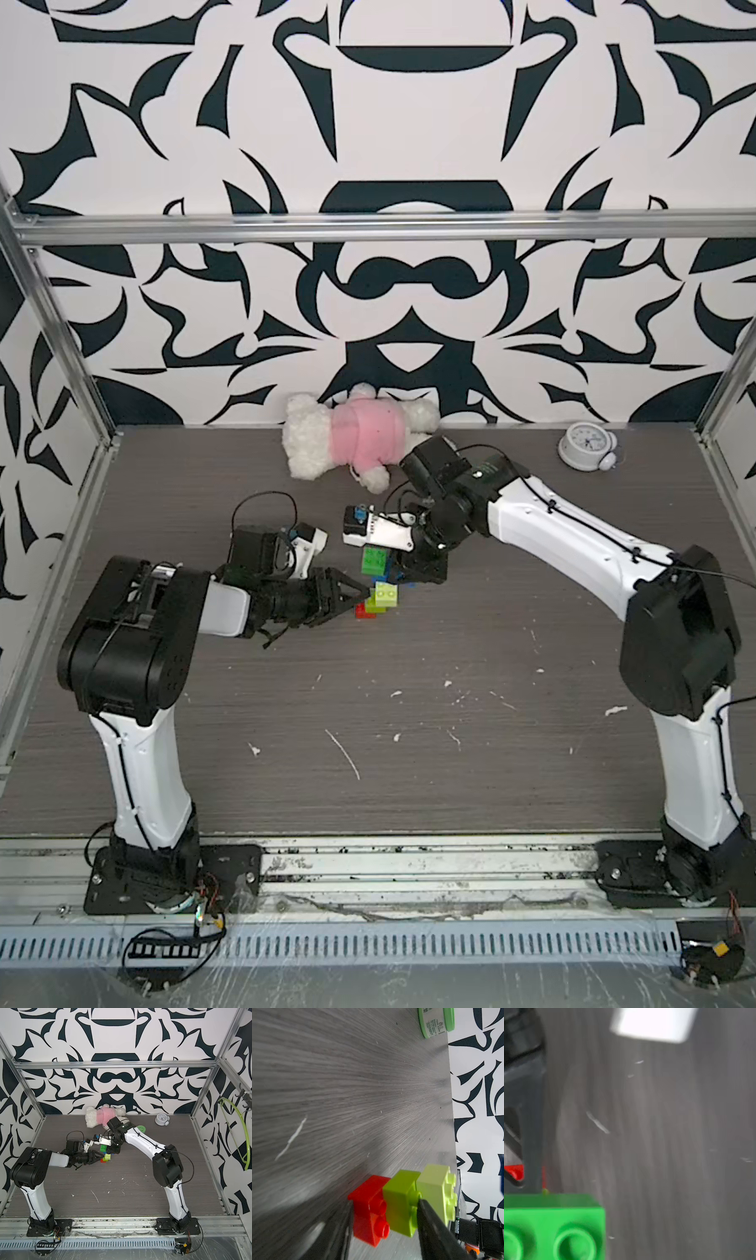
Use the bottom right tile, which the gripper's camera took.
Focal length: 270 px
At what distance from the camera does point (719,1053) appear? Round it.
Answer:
About 0.25 m from the camera.
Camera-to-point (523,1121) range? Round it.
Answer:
Looks like 0.12 m.
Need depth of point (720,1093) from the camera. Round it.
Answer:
The depth is 0.25 m.
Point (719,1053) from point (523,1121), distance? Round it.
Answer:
About 0.19 m, straight-line.
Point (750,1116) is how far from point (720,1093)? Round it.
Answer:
Estimated: 0.03 m.
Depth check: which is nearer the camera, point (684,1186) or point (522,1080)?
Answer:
The closer one is point (522,1080).
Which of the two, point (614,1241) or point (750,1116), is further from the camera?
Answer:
It's point (750,1116).
